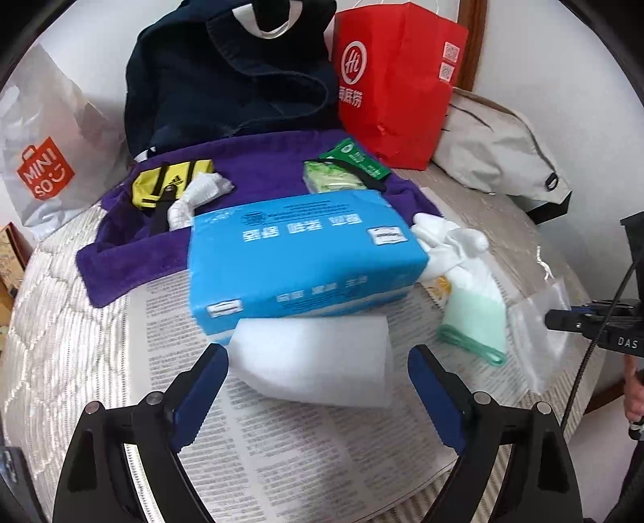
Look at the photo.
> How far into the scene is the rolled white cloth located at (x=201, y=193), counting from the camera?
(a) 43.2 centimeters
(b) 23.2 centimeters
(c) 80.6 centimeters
(b) 23.2 centimeters
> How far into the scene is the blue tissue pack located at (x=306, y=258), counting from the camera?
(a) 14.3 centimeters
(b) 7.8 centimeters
(a) 14.3 centimeters
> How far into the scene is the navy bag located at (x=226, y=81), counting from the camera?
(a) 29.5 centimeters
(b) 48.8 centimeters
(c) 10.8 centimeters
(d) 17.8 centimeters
(a) 29.5 centimeters
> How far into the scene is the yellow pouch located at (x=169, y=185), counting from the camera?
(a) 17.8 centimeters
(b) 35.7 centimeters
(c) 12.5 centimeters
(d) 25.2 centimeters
(d) 25.2 centimeters
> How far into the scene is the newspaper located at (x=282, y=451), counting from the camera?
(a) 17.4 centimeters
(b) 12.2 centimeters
(b) 12.2 centimeters
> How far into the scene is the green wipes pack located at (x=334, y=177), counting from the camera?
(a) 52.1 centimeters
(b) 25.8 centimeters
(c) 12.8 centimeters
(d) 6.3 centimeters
(b) 25.8 centimeters
